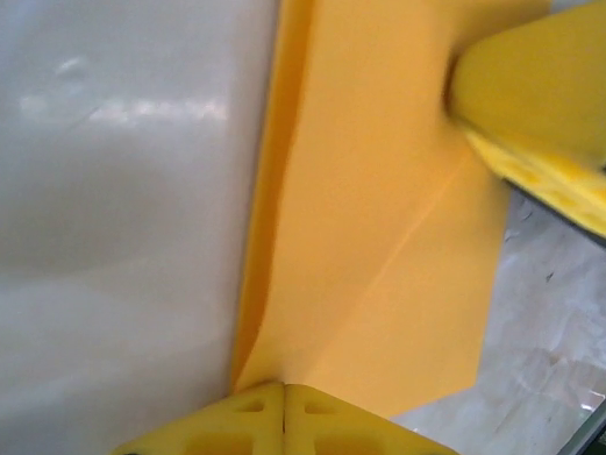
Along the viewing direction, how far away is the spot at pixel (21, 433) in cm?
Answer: 6.1
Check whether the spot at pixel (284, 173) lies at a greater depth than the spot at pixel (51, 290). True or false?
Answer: true
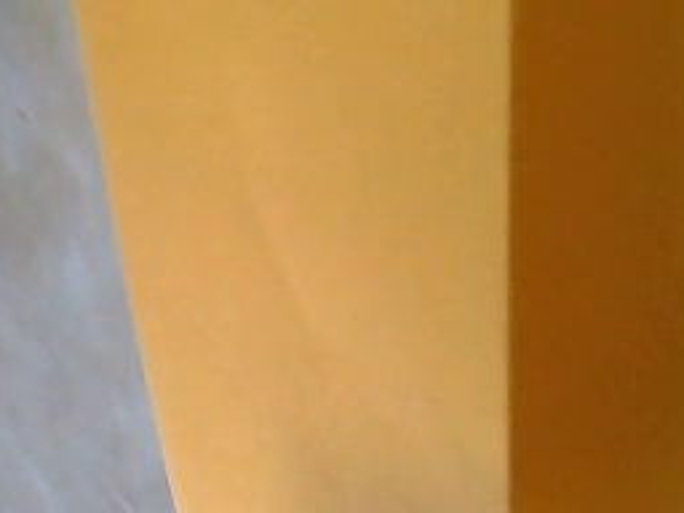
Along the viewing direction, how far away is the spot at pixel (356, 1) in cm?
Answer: 8.8
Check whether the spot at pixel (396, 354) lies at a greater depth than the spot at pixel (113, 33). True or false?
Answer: false
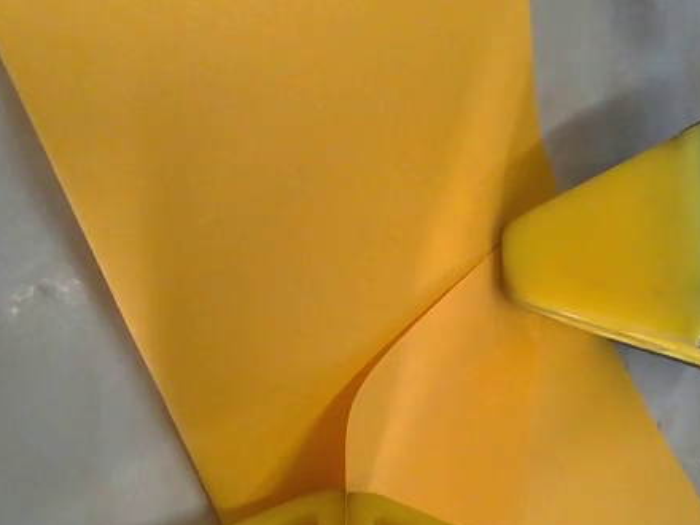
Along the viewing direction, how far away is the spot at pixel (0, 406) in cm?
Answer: 7.0
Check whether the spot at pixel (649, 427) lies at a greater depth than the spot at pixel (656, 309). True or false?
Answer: true
